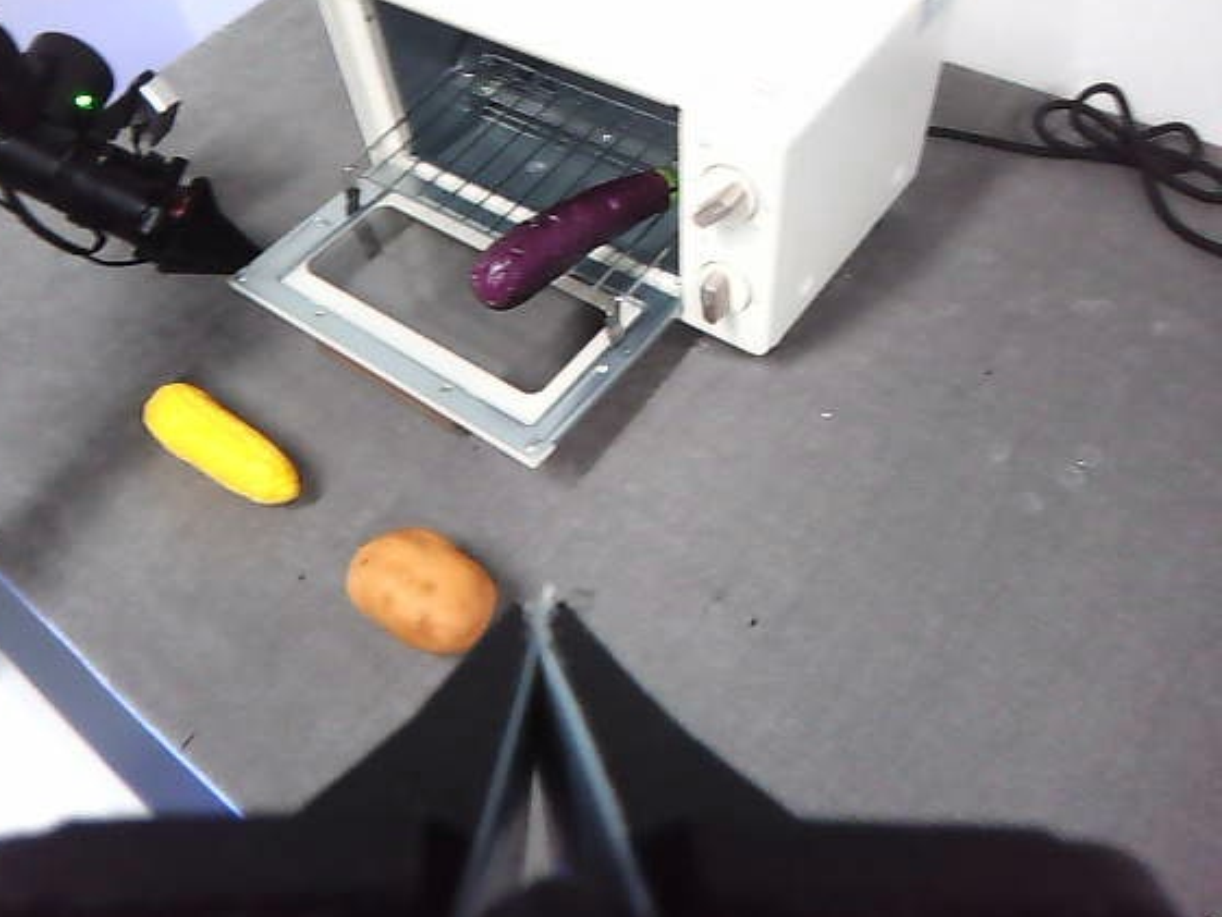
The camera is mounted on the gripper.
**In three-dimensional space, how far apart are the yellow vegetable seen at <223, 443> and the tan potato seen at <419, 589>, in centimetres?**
18.9 cm

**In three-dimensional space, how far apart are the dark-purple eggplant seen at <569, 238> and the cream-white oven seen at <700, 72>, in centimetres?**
12.3 cm

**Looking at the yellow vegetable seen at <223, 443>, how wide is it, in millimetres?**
44 mm

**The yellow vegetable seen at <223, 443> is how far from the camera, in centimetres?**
64.1 cm

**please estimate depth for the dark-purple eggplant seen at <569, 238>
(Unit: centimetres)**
60.2 cm

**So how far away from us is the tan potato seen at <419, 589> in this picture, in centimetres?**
54.3 cm

